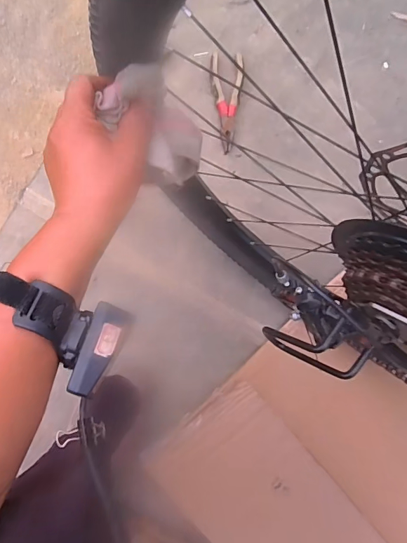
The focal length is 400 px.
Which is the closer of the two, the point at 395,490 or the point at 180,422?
the point at 180,422

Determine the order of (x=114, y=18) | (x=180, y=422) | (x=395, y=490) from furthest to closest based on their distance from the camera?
1. (x=395, y=490)
2. (x=180, y=422)
3. (x=114, y=18)

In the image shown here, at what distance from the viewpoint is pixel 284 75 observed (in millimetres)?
684

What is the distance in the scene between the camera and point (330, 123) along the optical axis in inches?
26.37

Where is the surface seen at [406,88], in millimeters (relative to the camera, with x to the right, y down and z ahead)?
(341, -314, 703)

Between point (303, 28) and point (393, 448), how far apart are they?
2.320 ft

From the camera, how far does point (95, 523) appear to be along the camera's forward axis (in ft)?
0.900

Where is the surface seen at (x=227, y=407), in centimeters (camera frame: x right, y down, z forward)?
(3.3, 20.8, 63.9)

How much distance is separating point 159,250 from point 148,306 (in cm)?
9.2

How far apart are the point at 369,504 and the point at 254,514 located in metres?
0.201

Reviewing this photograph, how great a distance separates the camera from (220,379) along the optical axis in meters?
0.650

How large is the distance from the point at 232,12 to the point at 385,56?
27.3 centimetres

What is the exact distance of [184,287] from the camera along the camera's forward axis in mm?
652

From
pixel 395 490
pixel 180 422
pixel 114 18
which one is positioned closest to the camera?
pixel 114 18

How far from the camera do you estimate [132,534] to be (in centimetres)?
61.0

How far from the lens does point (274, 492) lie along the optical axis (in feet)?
2.118

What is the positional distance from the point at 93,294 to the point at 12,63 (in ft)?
1.394

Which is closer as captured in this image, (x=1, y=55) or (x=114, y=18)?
(x=114, y=18)

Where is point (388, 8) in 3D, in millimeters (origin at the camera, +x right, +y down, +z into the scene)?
(313, -453, 697)

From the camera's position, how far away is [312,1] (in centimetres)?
67.6

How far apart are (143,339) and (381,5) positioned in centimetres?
69.6

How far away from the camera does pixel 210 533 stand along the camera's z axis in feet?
2.095

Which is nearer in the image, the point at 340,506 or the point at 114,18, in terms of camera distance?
the point at 114,18
